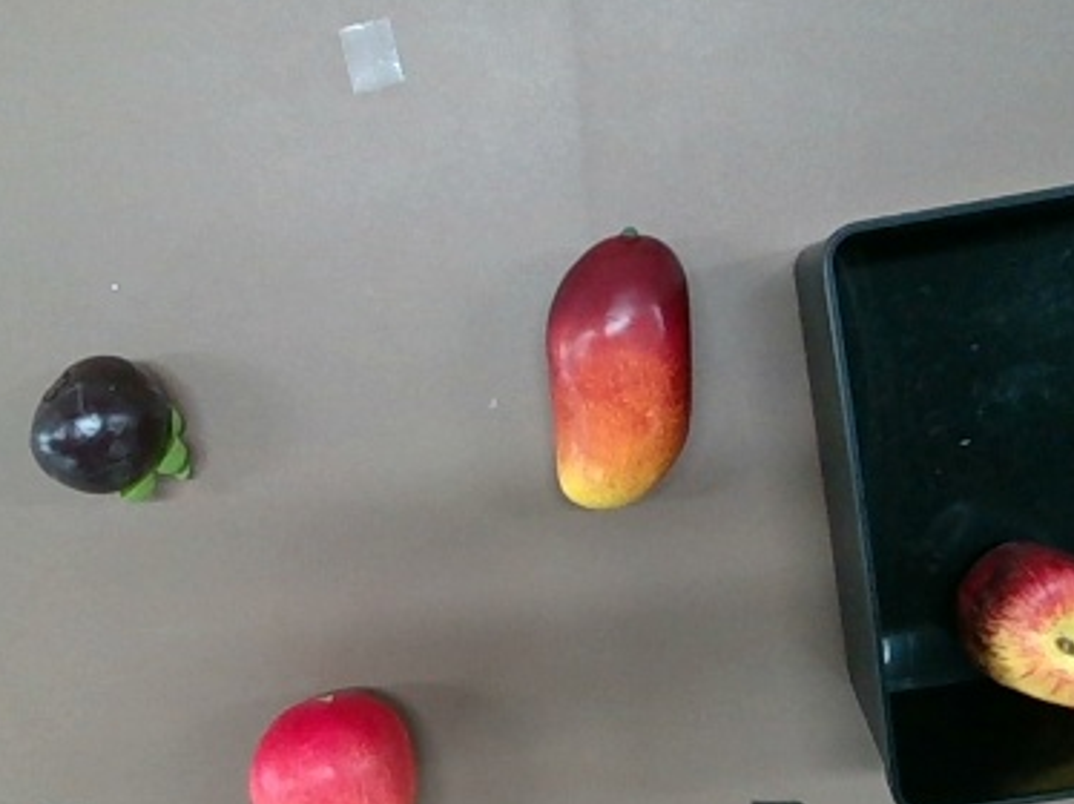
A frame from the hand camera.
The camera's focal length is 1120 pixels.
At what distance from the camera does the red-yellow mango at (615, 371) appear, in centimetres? 46.7
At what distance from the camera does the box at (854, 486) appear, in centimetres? 44.0
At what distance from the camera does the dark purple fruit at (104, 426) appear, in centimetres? 48.3
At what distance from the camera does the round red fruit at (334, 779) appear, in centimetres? 49.3
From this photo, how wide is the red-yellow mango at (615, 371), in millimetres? 60
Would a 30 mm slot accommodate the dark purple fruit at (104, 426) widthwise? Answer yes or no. No.
